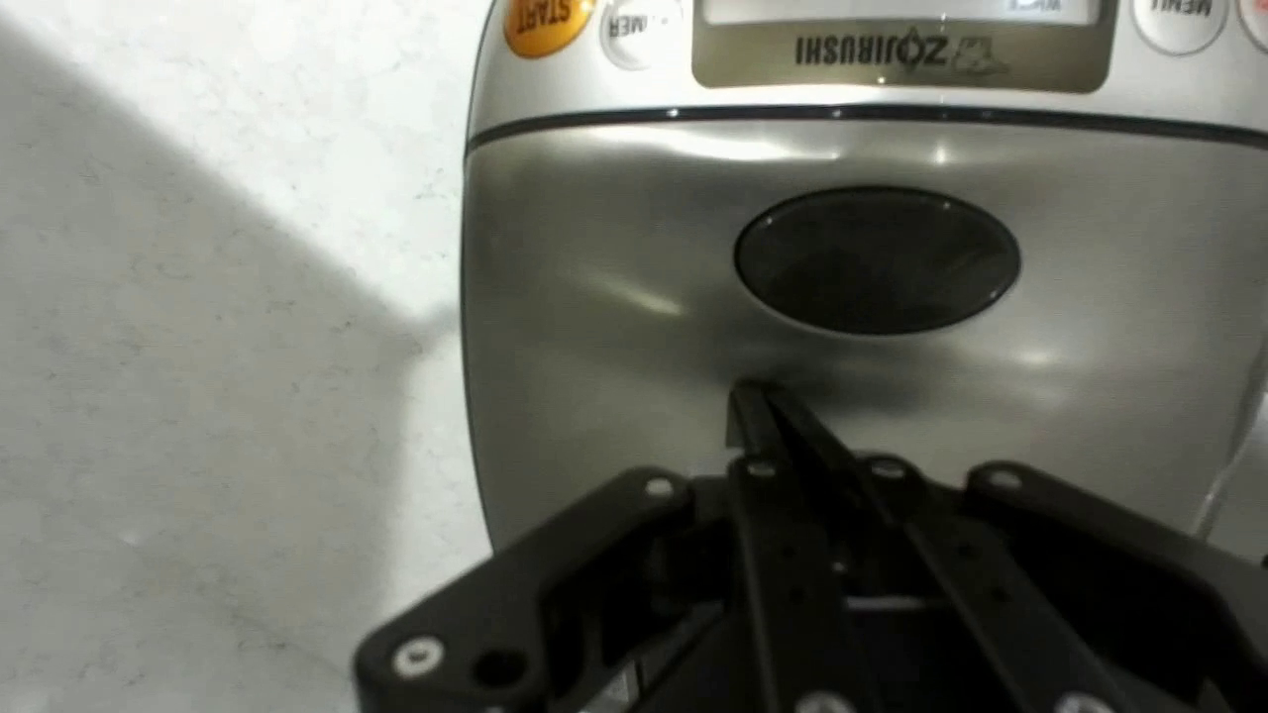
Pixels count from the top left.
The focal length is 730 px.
Input: From end to end, how long is the dark oval button?
A) 14 centimeters
B) 6 centimeters
Output: B) 6 centimeters
Input: Give me the depth of the lid.
A) 41 centimeters
B) 19 centimeters
C) 4 centimeters
D) 9 centimeters
Output: B) 19 centimeters
Input: depth from camera for the dark oval button
A) 16 centimeters
B) 71 centimeters
C) 8 centimeters
D) 34 centimeters
Output: A) 16 centimeters
